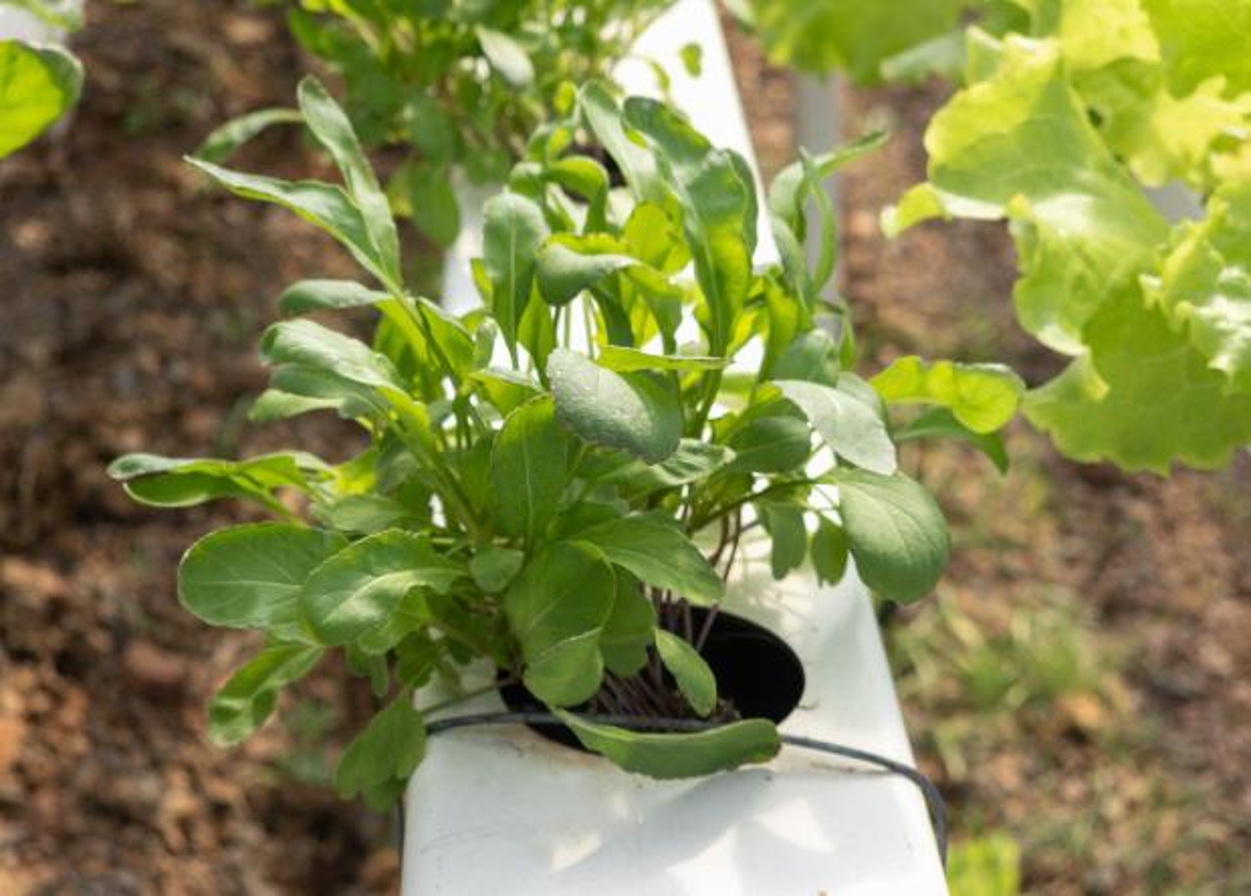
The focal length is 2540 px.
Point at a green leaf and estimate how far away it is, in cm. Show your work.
Location: (1040, 192)
Edge pixels: (979, 83), (1100, 305)
Apparent span = sqrt((1100 - 979)^2 + (305 - 83)^2) = 253 px
Real span ≈ 5.3 cm
Depth = focal length * real span / apparent span = 2540 * 5.3 / 253 = 53.2 cm
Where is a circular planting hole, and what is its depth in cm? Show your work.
Location: (731, 664)
Edge pixels: (513, 709), (795, 660)
Apparent span = sqrt((795 - 513)^2 + (709 - 660)^2) = 286 px
Real span ≈ 5.5 cm
Depth = focal length * real span / apparent span = 2540 * 5.5 / 286 = 48.8 cm
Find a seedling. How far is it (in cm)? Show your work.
Location: (563, 442)
Edge pixels: (184, 588), (999, 370)
Apparent span = sqrt((999 - 184)^2 + (588 - 370)^2) = 844 px
Real span ≈ 14.9 cm
Depth = focal length * real span / apparent span = 2540 * 14.9 / 844 = 44.8 cm
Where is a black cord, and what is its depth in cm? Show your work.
Location: (697, 723)
Edge pixels: (426, 723), (935, 788)
Apparent span = sqrt((935 - 426)^2 + (788 - 723)^2) = 513 px
Real span ≈ 9.4 cm
Depth = focal length * real span / apparent span = 2540 * 9.4 / 513 = 46.5 cm
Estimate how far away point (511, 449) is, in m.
0.429
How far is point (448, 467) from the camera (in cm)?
45.5
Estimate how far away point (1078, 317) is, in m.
0.526
